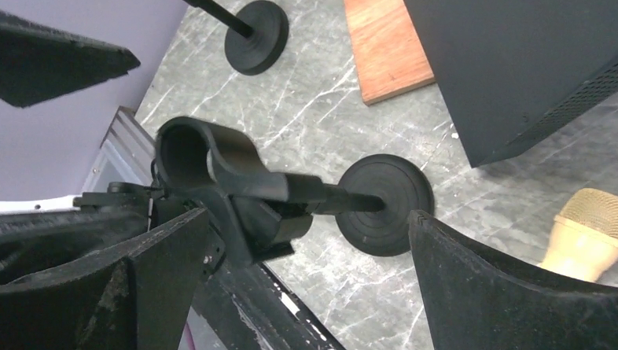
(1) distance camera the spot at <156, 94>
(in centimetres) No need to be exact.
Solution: 62 centimetres.
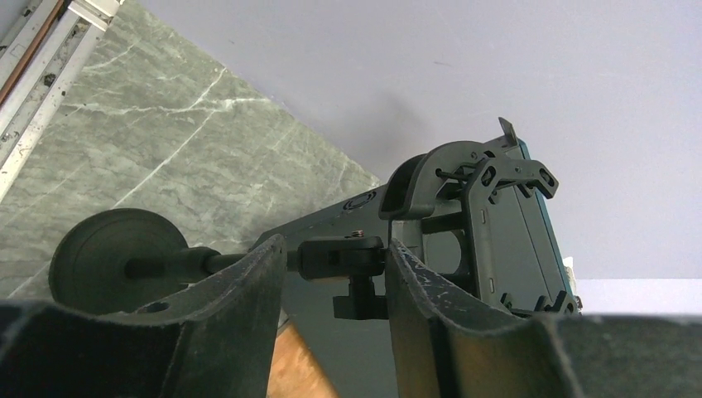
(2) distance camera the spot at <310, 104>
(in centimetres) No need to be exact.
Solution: 49 centimetres.
